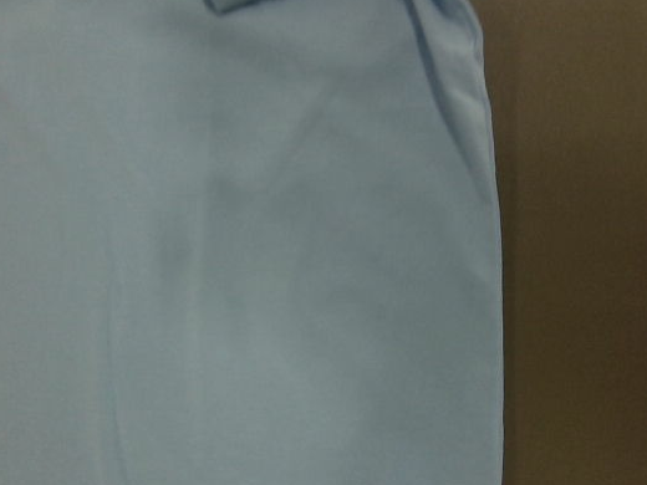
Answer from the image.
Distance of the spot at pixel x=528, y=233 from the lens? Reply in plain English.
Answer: I'd say 25.8 cm.
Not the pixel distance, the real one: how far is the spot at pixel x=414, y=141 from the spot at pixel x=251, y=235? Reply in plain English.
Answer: roughly 9.2 cm
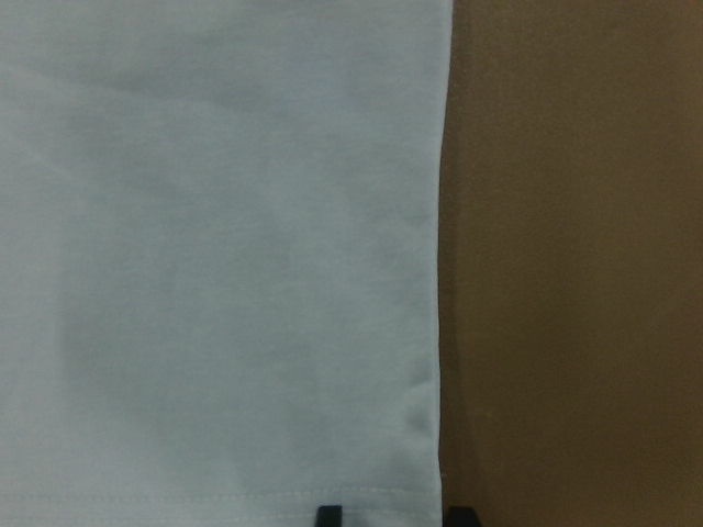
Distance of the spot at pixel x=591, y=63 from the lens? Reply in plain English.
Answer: I'd say 16.1 cm.
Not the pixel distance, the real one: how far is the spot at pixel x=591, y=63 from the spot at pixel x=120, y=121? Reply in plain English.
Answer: roughly 15.1 cm
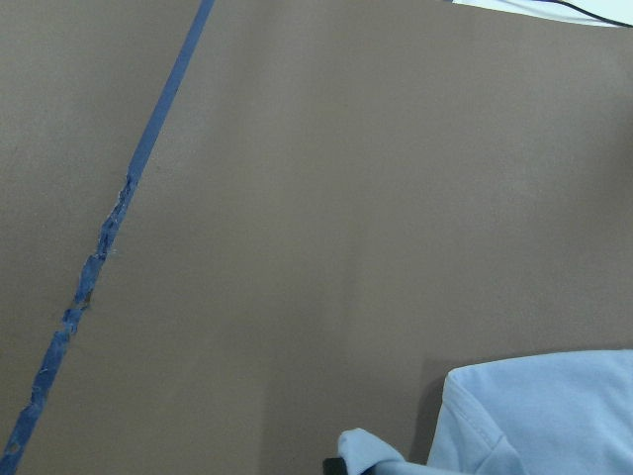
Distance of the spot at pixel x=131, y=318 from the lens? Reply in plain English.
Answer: I'd say 25.2 cm.
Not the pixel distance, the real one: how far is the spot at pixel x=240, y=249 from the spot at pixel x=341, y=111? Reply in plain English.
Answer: roughly 12.0 cm
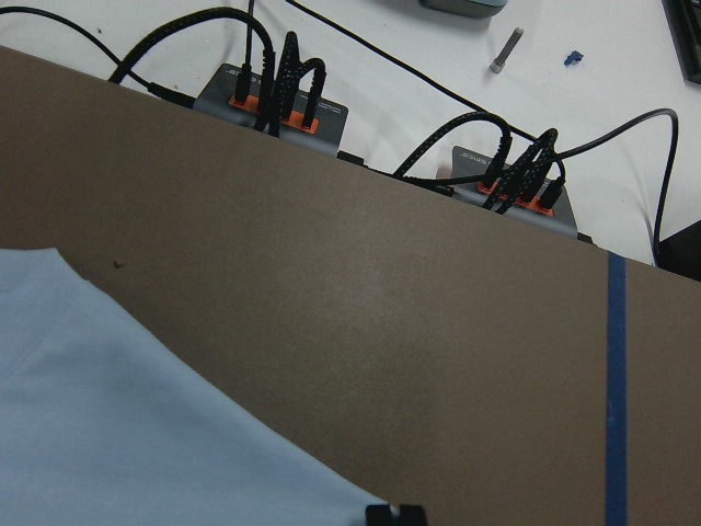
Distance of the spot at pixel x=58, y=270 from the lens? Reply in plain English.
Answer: I'd say 18.0 cm.
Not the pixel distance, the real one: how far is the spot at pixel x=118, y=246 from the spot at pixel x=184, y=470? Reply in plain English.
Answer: roughly 8.7 cm
